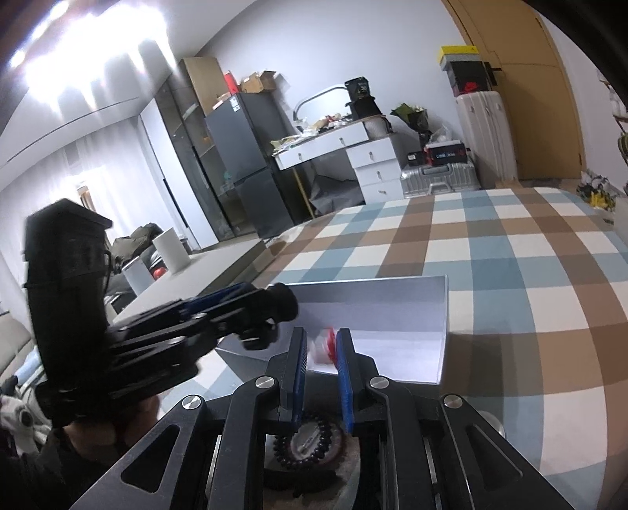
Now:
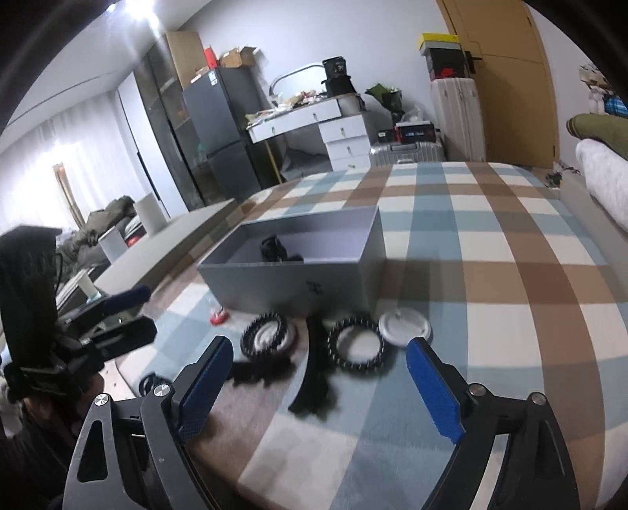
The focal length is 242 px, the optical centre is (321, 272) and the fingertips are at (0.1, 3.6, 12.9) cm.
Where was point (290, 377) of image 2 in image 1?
[335, 496]
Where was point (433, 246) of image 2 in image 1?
[501, 313]
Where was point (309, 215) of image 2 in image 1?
[355, 271]
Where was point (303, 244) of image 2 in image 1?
[355, 318]
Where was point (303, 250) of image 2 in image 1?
[355, 326]
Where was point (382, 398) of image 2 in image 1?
out of view
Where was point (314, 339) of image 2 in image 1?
[367, 455]
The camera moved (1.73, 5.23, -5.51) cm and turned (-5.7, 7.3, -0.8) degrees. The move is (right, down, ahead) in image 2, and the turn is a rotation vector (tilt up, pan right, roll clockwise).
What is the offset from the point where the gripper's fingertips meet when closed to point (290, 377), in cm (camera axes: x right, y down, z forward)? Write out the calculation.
In image 1: (335, 496)
Lens distortion: too large to triangulate
Depth by eye ≈ 18.0 cm
Right of the camera ≈ -2.5 cm
Down from the camera ≈ 8.4 cm
Offset = (right, down, depth) - fingertips = (-2.5, 8.4, 18.0) - (0.1, 3.6, 12.9) = (-2.6, 4.8, 5.1) cm
Is that point where the fingertips would close? no
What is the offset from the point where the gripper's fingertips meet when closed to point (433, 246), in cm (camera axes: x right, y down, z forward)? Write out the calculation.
In image 1: (501, 313)
Lens distortion: too large to triangulate
Depth by eye ≈ 26.2 cm
Right of the camera ≈ 13.1 cm
Down from the camera ≈ -3.0 cm
Offset = (right, down, depth) - fingertips = (13.1, -3.0, 26.2) - (0.1, 3.6, 12.9) = (13.0, -6.6, 13.3) cm
Is that point where the fingertips would close? no
